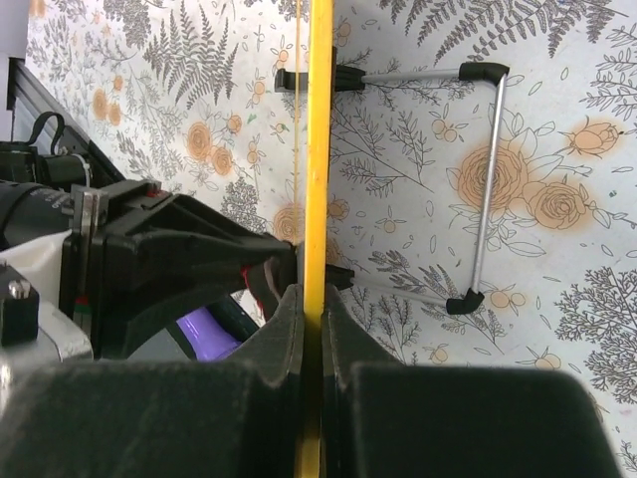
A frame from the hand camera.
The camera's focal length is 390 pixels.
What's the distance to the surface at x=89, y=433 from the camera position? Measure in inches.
1.2 in
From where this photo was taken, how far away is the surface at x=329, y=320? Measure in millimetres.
105 mm
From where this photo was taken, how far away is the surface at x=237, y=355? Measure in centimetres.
8.1 cm
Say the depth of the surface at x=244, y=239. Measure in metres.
0.247 m
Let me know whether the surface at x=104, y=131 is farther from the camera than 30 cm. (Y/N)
Y
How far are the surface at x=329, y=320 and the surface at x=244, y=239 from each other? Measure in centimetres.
15.2 cm
